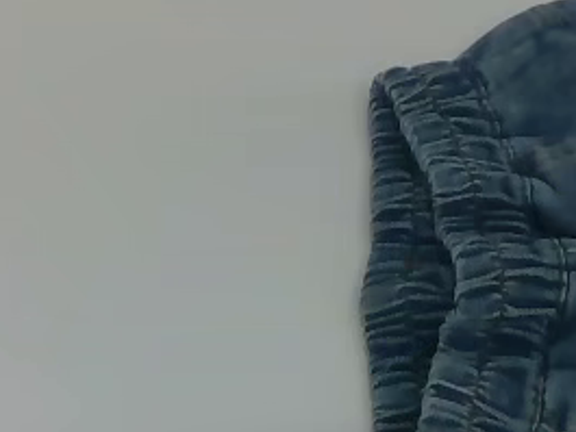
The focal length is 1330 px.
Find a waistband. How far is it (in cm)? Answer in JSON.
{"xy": [464, 339], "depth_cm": 50.2}
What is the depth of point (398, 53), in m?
0.632
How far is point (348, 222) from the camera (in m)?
0.566
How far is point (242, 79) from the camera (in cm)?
62.1
